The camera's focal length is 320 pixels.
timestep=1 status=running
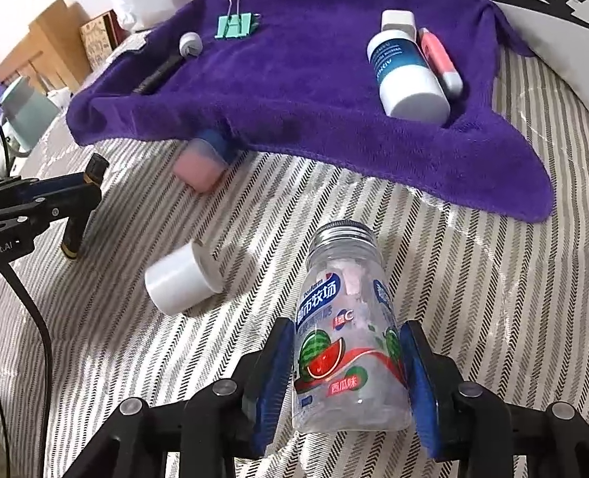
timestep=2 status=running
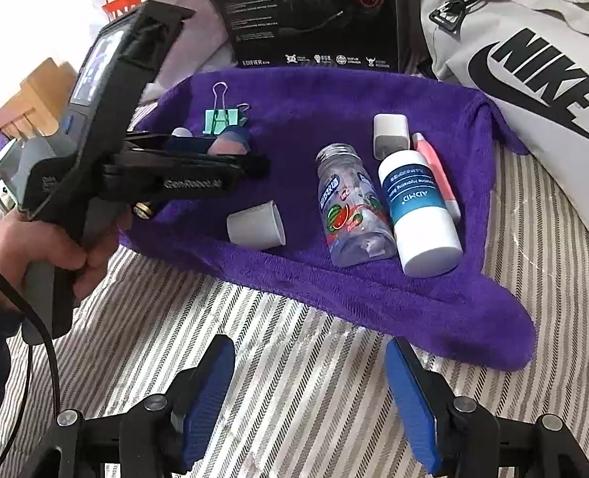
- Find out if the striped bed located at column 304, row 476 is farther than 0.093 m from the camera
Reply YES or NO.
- YES
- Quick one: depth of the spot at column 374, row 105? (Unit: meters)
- approx. 0.263 m
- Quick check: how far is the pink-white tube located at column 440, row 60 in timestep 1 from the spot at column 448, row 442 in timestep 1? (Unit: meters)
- approx. 0.219 m
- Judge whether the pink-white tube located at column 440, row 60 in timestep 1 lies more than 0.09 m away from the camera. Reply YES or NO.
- YES
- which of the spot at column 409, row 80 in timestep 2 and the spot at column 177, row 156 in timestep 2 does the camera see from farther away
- the spot at column 409, row 80 in timestep 2
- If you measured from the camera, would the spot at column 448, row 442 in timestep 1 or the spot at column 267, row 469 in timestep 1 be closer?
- the spot at column 448, row 442 in timestep 1
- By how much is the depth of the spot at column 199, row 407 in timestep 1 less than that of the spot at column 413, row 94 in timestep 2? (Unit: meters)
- 0.171 m
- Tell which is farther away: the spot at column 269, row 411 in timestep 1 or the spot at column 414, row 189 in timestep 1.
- the spot at column 414, row 189 in timestep 1
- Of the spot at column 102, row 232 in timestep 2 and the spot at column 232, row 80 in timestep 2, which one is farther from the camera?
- the spot at column 232, row 80 in timestep 2
